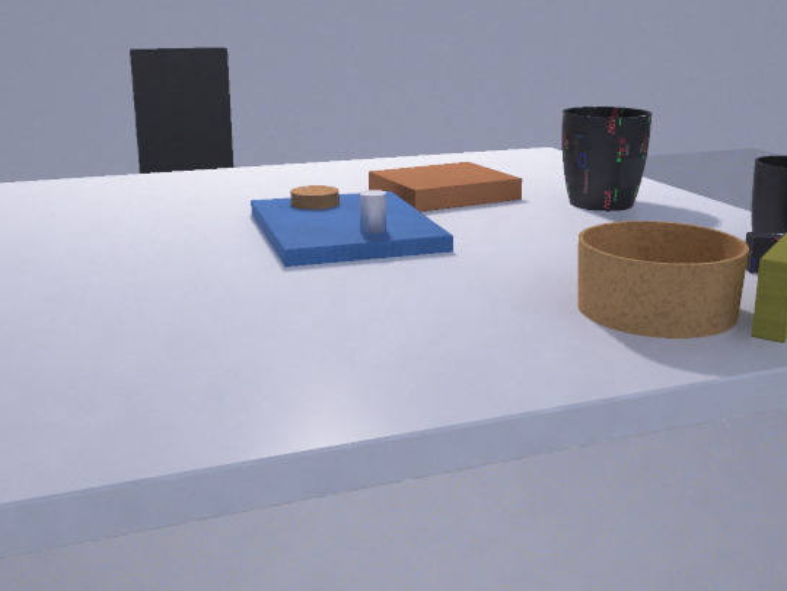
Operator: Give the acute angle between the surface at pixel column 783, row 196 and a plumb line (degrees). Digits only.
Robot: 1
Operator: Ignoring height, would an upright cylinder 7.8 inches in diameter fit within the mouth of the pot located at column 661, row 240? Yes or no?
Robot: no
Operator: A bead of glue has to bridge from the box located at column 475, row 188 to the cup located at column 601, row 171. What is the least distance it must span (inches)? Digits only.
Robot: 1.9
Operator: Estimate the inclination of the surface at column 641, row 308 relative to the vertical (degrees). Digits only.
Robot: 3
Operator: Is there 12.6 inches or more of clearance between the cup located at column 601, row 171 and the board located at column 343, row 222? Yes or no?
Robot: no
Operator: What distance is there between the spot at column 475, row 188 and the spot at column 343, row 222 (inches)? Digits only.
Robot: 8.0
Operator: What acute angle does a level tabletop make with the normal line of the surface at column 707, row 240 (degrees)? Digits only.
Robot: 2
